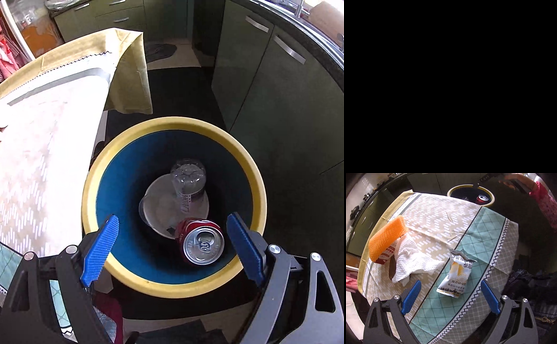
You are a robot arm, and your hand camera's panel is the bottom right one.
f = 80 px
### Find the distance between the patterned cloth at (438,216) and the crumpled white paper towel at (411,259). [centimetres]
Estimated: 14.5 centimetres.

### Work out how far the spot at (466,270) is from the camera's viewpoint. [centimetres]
I'd say 14.2 centimetres.

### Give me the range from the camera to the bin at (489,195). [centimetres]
Maybe 27.9 centimetres.

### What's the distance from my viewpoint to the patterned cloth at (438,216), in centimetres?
21.4 centimetres or so.

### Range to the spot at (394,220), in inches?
Close to 5.3 inches.

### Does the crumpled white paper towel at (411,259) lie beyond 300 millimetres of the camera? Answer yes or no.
No

